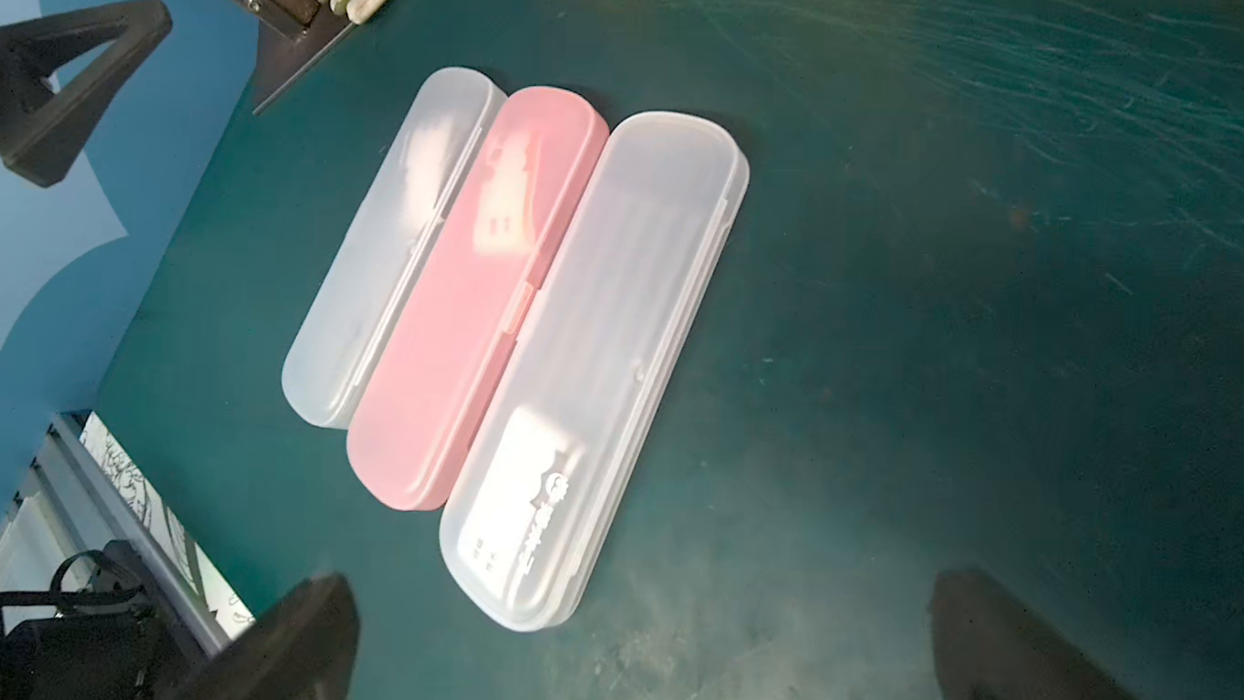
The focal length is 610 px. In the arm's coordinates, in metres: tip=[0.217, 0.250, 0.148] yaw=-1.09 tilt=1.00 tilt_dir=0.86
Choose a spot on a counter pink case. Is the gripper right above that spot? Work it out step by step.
Counter pink case: at (441, 364)
Spot straight below the gripper: (856, 595)
Offset right in the picture ≈ -0.192 m
Offset up in the picture ≈ 0.096 m
Picture right, in the arm's axes = (cos(yaw), sin(yaw)) = (cos(-1.09), sin(-1.09)) = (0.462, -0.887)
Picture up, in the arm's axes = (-sin(yaw), cos(yaw)) = (0.887, 0.462)
Move = offset right × picture right + offset up × picture up = -0.192 × (0.462, -0.887) + 0.096 × (0.887, 0.462) = (-0.004, 0.215) m
Goal = tip + move = (0.217, 0.250) + (-0.004, 0.215) = (0.213, 0.465) m
Length of the move = √((-0.004)² + 0.215²) = 0.215 m
Lined up (within 0.02 m)? 0.215 ≥ 0.02, so no
